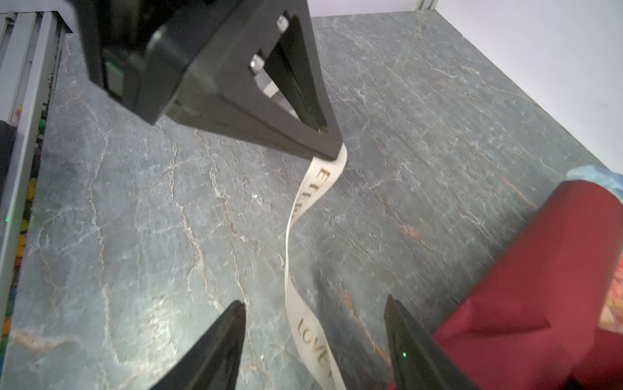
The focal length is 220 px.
How far forward until the jaws are level with the cream printed ribbon @ 323,174?
A) 9.1 centimeters B) 5.6 centimeters
B
Hey, is the hand aimed at the cream printed ribbon @ 323,174 to within about 1.9 centimeters?
A) No B) Yes
A
